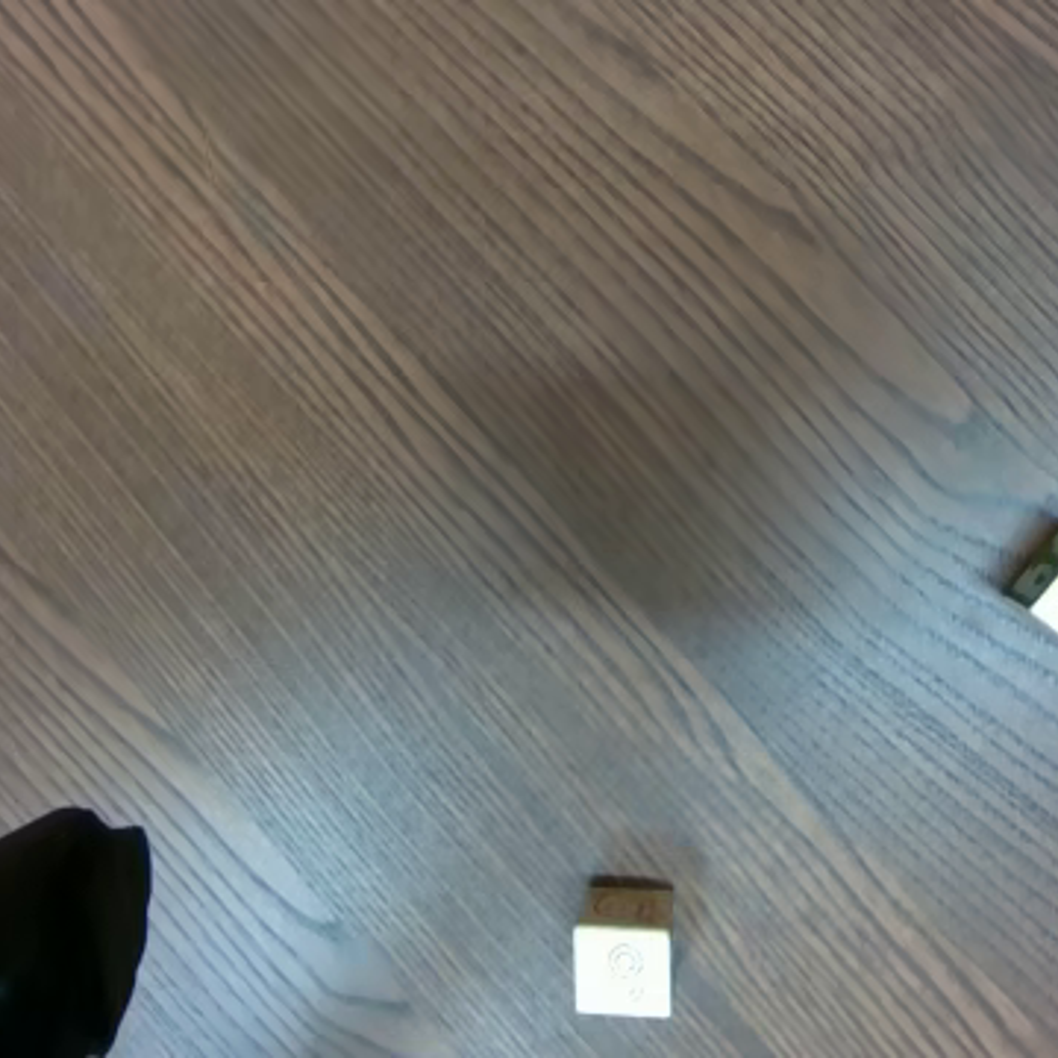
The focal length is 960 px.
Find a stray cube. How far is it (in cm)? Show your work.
Pixel: (621, 936)
Edge pixels: (573, 949), (668, 952)
Size in the image = √((668 − 573)² + (952 − 949)²) = 95 px
Real size ≈ 3.0 cm
Distance from the camera = focal length × real size / size in the image = 960 × 3.0 / 95 = 30.3 cm
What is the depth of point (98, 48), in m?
0.331
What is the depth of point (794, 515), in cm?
30.8
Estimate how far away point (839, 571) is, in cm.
30.8
